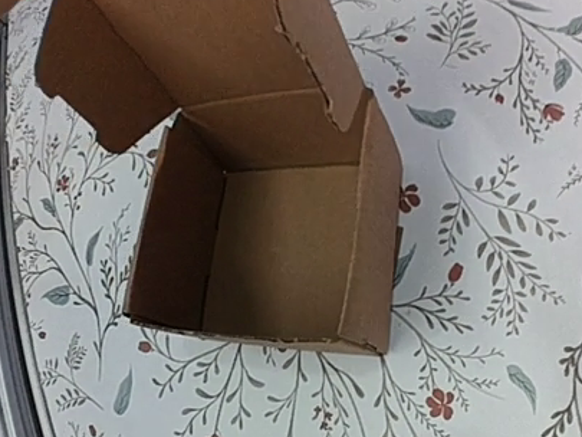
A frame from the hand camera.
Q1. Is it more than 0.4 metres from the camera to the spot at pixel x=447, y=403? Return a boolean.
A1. False

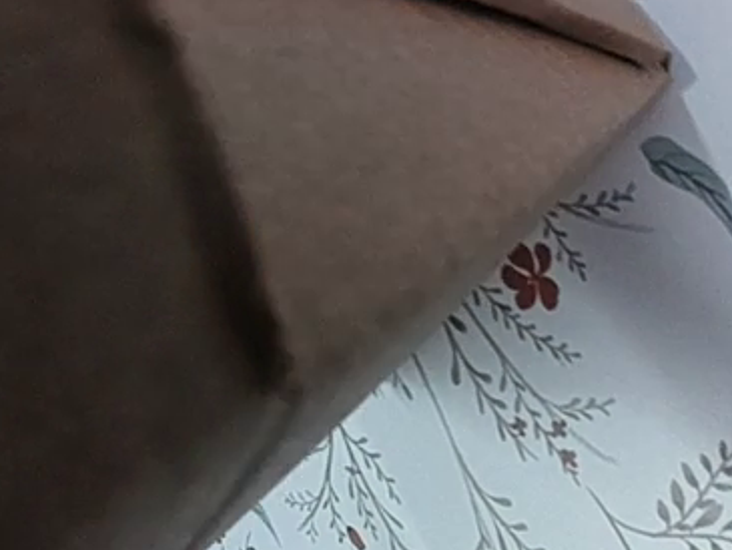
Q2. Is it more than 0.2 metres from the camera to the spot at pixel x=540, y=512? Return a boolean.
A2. False

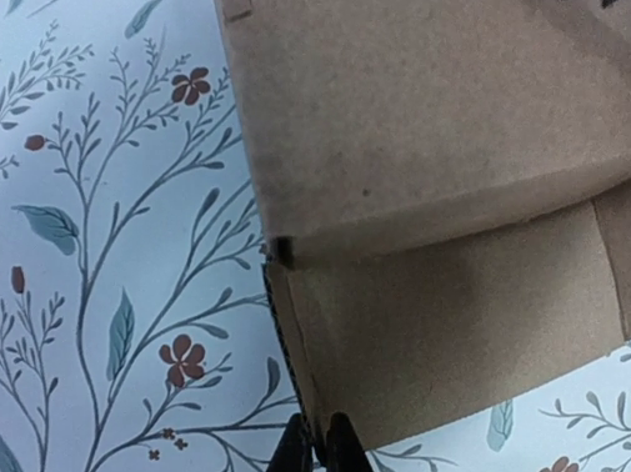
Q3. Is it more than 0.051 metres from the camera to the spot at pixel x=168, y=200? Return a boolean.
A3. True

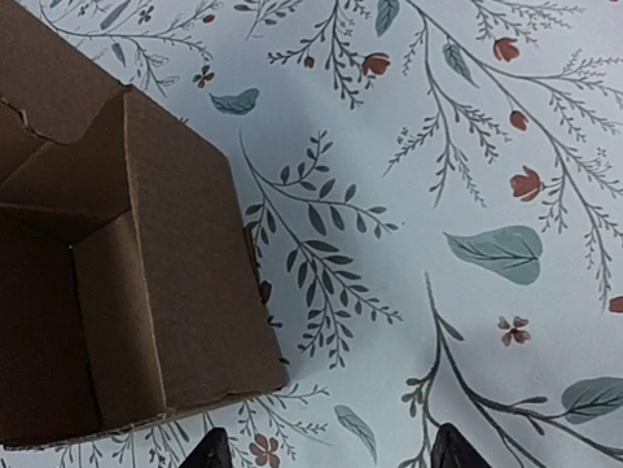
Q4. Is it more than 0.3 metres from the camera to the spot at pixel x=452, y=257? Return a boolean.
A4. False

